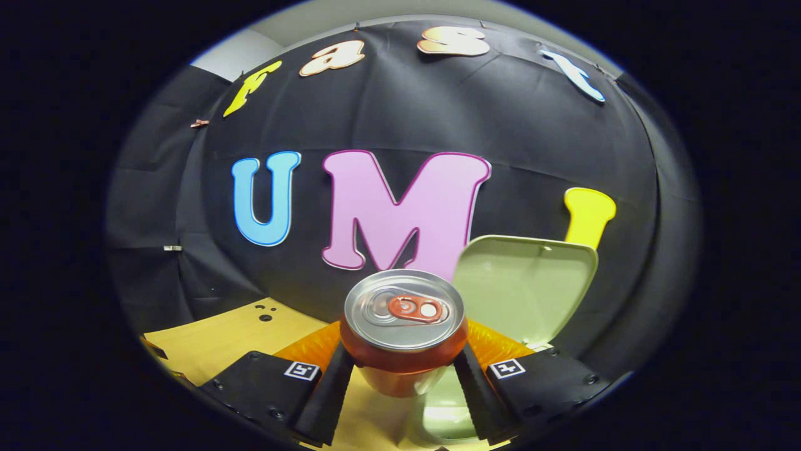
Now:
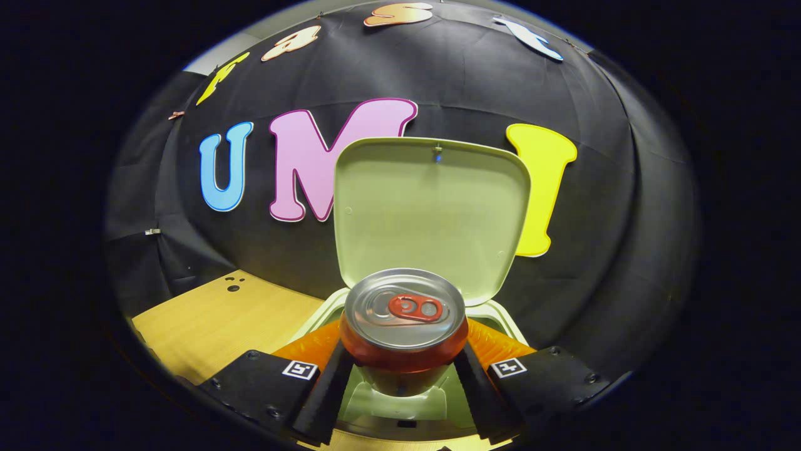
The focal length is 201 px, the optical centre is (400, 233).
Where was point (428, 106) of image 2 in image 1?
[499, 165]
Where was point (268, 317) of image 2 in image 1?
hidden
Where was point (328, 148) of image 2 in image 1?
[395, 201]
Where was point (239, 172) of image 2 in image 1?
[284, 207]
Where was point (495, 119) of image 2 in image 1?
[555, 183]
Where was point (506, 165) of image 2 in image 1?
[583, 259]
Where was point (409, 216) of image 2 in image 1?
[509, 301]
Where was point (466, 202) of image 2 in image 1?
[551, 288]
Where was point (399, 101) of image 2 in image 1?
[472, 158]
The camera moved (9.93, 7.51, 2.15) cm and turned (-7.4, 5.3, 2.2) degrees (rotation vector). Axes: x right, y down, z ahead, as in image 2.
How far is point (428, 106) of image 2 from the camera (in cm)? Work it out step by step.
Same point in image 1: (499, 165)
Lens distortion: too large to triangulate
Depth by eye: about 30.0 cm
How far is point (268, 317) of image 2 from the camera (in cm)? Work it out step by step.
Same point in image 1: hidden, so can't triangulate
Depth by eye: about 48.4 cm
